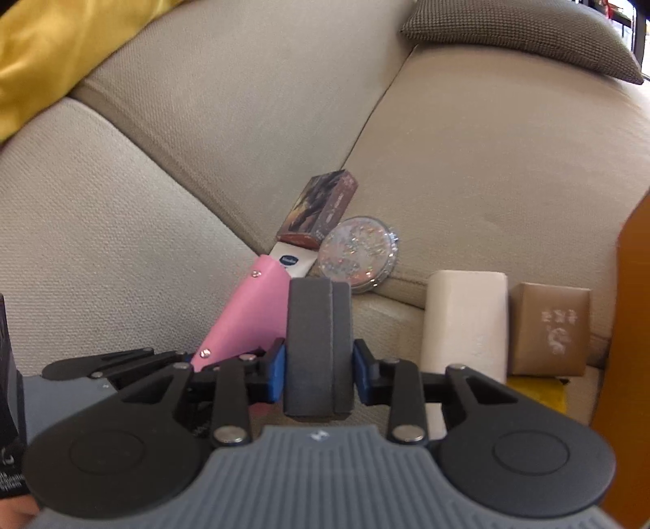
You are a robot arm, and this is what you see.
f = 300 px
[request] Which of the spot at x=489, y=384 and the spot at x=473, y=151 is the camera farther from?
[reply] The spot at x=473, y=151
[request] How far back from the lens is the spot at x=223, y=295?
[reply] 0.280 meters
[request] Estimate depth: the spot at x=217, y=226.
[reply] 0.271 meters
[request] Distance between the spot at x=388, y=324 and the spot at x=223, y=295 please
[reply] 0.154 meters
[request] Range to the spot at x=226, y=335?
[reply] 0.182 meters
